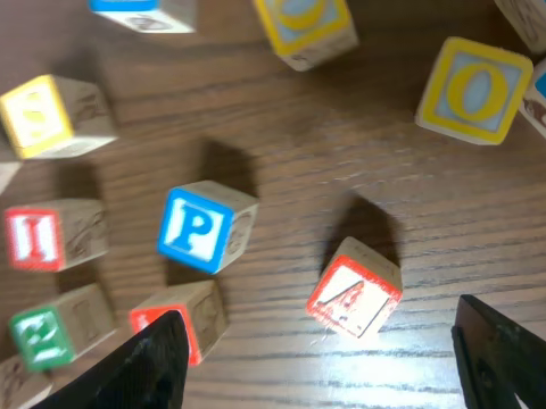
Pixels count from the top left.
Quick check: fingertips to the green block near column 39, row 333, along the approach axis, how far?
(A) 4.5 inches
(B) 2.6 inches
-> B
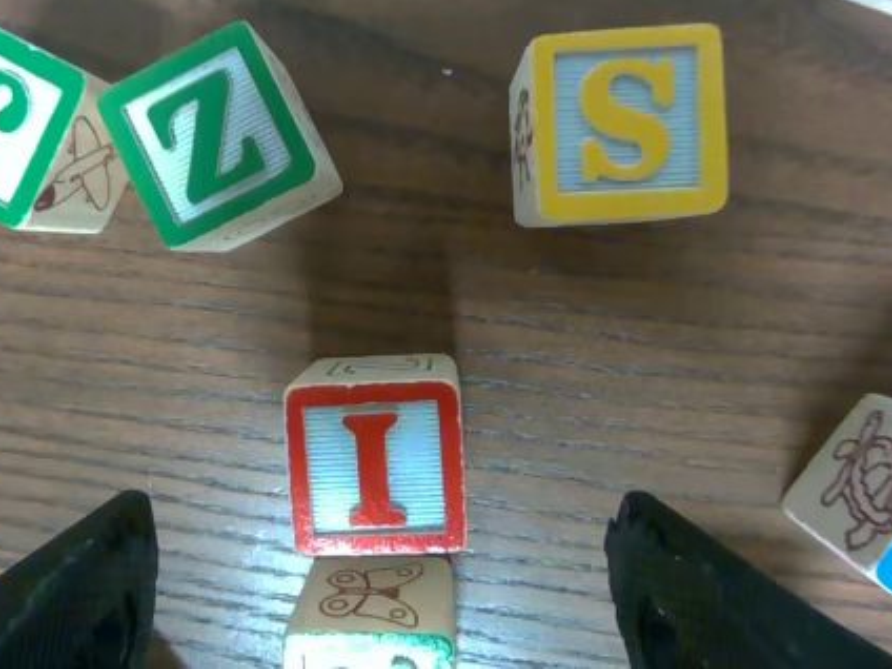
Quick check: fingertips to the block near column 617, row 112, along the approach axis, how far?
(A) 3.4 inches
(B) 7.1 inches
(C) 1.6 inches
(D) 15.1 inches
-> C
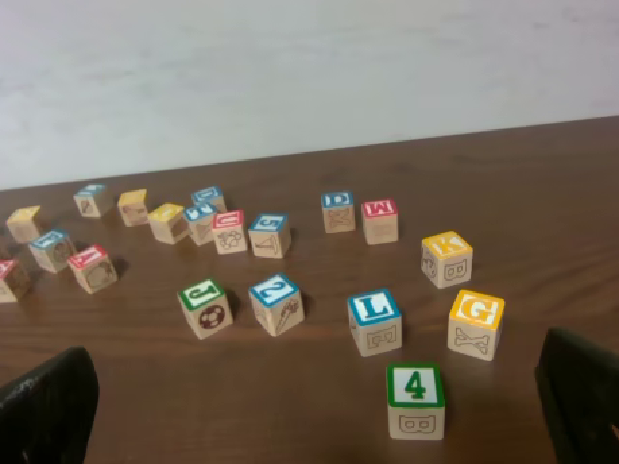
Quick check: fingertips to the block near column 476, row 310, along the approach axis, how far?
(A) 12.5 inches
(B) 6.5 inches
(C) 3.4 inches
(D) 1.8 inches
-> B
